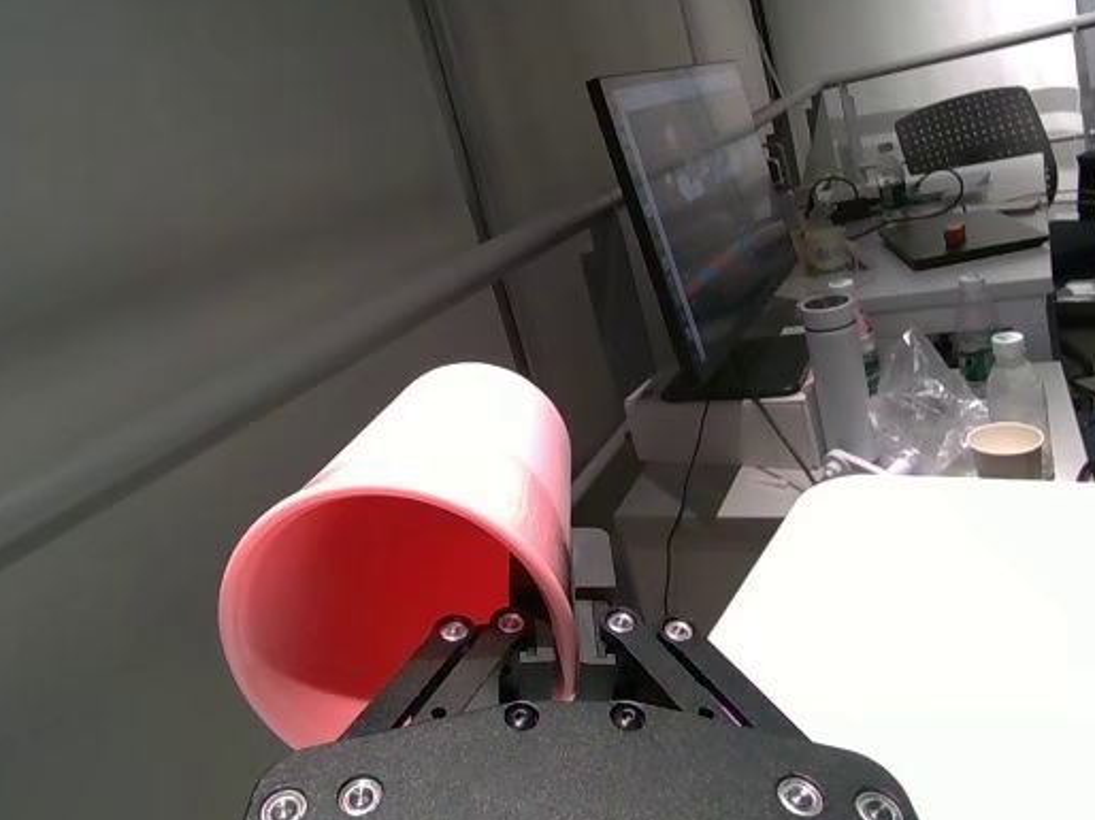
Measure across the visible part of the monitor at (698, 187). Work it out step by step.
Actual span ≈ 36.6 cm
Edge pixels: (660, 71), (745, 330)
Span in the image = √((745 - 660)² + (330 - 71)²) = 273 px
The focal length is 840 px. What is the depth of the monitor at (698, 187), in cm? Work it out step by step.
Depth = focal length × actual span / span in the image = 840 × 36.6 / 273 = 112.6 cm
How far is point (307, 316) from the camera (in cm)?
100.9
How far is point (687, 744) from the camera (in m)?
0.104
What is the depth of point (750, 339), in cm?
134.5
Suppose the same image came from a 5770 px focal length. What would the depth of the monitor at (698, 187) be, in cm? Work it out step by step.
Depth = focal length × actual span / span in the image = 5770 × 36.6 / 273 = 773.6 cm
